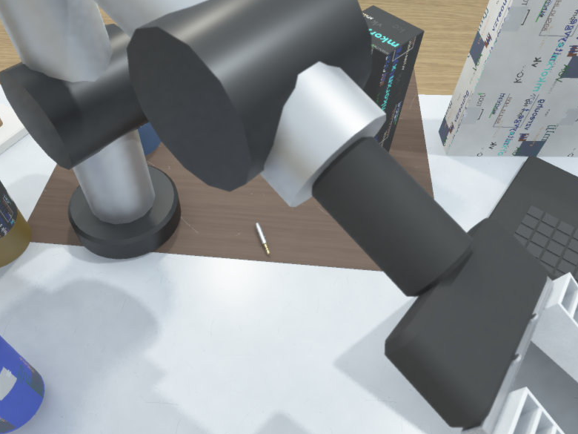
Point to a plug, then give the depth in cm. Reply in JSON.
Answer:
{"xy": [261, 237], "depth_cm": 55.3}

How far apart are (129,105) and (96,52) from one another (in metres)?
0.05

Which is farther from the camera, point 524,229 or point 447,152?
point 447,152

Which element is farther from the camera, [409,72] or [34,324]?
[409,72]

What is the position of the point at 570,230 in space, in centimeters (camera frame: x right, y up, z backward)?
(34.0, -1.6, -57.5)

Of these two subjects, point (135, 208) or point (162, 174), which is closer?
point (135, 208)

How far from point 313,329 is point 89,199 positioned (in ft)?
0.89

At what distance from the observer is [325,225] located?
0.58 metres

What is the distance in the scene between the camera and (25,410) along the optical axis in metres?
0.41

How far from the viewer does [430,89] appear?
220.4cm

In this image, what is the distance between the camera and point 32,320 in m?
0.49

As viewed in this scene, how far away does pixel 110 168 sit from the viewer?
0.46 meters

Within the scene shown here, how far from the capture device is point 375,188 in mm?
235

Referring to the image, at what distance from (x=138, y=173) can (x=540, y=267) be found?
1.229 feet

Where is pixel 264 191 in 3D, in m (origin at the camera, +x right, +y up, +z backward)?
(-0.031, 0.032, -0.606)

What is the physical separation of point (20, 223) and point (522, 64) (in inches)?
23.22

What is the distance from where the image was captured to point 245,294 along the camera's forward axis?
1.694 feet

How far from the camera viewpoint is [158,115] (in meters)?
0.27
